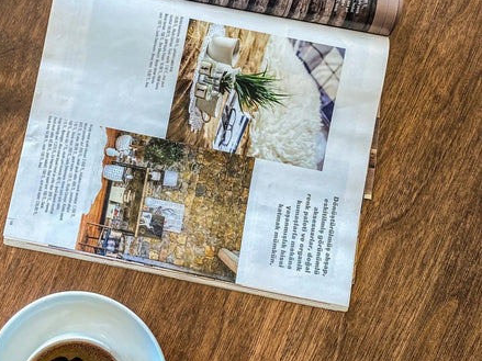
### Along the viewing direction, how far away is the spot at x=429, y=173?
Options: 125 cm | 82 cm
82 cm

### the depth at the open magazine?
Options: 83 cm | 23 cm | 43 cm | 158 cm
83 cm

### Let me know the depth of the spot at x=381, y=108.
Options: 48 cm | 82 cm
82 cm

